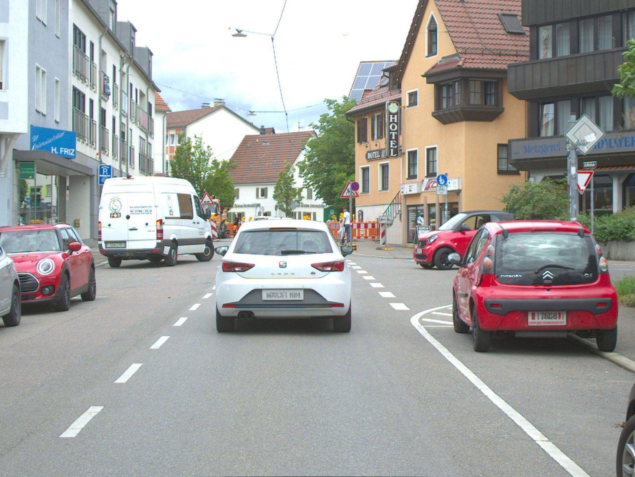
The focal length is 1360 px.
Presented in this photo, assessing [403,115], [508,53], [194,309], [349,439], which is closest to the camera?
[349,439]

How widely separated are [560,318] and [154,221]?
25.2 m

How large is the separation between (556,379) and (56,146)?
33.9 meters

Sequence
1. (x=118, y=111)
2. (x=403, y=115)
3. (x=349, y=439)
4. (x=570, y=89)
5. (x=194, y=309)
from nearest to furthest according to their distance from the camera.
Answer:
(x=349, y=439) → (x=194, y=309) → (x=570, y=89) → (x=403, y=115) → (x=118, y=111)

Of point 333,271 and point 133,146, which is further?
point 133,146

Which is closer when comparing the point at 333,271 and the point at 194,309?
the point at 333,271

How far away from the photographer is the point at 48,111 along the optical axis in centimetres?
4493

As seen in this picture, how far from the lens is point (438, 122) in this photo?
6093 centimetres

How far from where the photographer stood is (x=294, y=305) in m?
16.3

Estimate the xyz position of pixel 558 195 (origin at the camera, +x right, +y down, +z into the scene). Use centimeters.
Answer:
(810, -144, 4569)

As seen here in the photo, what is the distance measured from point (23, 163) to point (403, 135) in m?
25.3

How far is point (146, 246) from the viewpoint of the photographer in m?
39.0

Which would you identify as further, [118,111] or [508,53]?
[118,111]

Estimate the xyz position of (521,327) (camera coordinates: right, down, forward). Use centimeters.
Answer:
(224, 96, 1491)

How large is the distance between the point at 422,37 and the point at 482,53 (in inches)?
214

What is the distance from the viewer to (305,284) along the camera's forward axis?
16.3m

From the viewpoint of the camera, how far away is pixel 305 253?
16389mm

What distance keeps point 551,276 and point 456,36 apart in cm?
4543

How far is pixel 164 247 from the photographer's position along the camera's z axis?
38703 millimetres

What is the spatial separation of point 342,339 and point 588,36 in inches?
1393

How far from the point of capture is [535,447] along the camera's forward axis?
9.21 m

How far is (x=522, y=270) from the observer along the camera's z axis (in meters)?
15.1

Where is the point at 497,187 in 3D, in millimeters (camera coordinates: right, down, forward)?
(7645, -2148, 57742)
